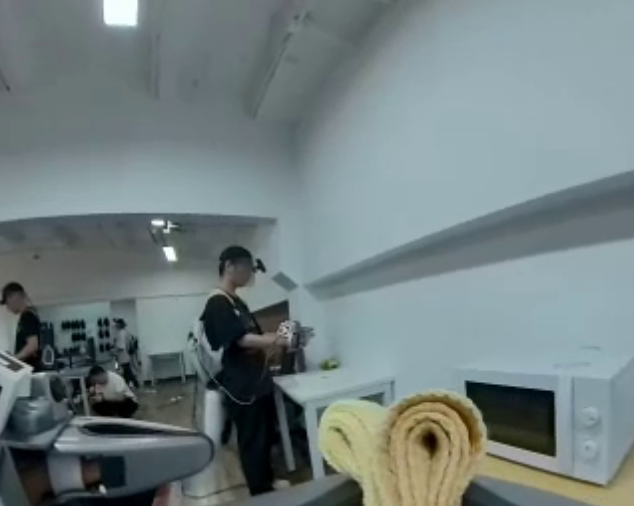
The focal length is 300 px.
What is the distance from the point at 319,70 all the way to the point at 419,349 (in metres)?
2.533

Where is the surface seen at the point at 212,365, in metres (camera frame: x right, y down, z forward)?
(-0.675, 0.661, 1.824)

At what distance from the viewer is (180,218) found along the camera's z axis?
289.6 cm

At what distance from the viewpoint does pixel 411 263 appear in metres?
1.668

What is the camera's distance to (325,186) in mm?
2584

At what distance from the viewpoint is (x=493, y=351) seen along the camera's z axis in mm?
1073

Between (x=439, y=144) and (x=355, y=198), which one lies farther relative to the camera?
(x=355, y=198)

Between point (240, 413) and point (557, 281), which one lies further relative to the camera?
point (240, 413)

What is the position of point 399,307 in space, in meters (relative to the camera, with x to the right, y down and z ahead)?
(0.489, 0.321, 1.751)

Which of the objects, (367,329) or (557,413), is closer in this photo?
(557,413)

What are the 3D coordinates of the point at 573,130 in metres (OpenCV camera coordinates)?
(0.773, -0.456, 0.753)

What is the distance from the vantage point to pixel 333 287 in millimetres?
2668

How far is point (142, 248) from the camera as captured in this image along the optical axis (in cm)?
632.5

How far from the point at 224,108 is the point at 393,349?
9.575 feet

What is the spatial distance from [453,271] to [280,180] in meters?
2.287

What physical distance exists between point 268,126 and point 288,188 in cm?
74.2

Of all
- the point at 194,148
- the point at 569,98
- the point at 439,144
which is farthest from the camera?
the point at 194,148

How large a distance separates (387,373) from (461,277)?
0.878 m

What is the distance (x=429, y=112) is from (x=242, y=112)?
2384 mm

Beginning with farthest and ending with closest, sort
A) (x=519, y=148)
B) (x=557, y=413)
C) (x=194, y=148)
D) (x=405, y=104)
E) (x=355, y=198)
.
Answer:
(x=194, y=148) > (x=355, y=198) > (x=405, y=104) > (x=519, y=148) > (x=557, y=413)

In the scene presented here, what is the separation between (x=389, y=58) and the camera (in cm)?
184.6

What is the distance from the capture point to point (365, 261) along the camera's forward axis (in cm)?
194.8

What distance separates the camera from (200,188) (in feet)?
9.540
